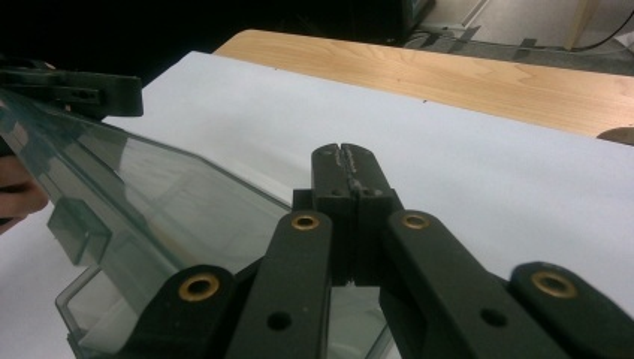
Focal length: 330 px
Determine whether the surface at (311, 26) is positioned farther from the camera than the surface at (299, 53).
Answer: Yep.
Depth of the surface at (27, 181) from the viewer? Measure in inches. Answer in a sentence.
Answer: The estimated depth of the surface at (27, 181) from the camera is 8.8 in.
Along the viewing direction, how far away is the surface at (331, 112)? Measure in inches. Answer in a sentence.
Answer: The surface at (331, 112) appears at a camera distance of 12.7 in.
How much distance separates the camera from the surface at (368, 255)? Measure in inches. Answer in a sentence.
Answer: From the viewpoint of this photo, the surface at (368, 255) is 3.3 in away.
Please determine how far apart the surface at (331, 112) and the surface at (377, 139) are. Measure in inches. Answer in a sentence.
Answer: The segment joining the surface at (331, 112) and the surface at (377, 139) has a length of 2.5 in.
Could you estimate how far the surface at (567, 160) is from the camera? Measure in inches. Answer in a sentence.
Answer: Seen from the camera, the surface at (567, 160) lies at a depth of 8.7 in.
The surface at (567, 160) is how far from the surface at (299, 53)? Measure in inches. Answer in a sentence.
Answer: Between the surface at (299, 53) and the surface at (567, 160), the distance is 13.8 in.
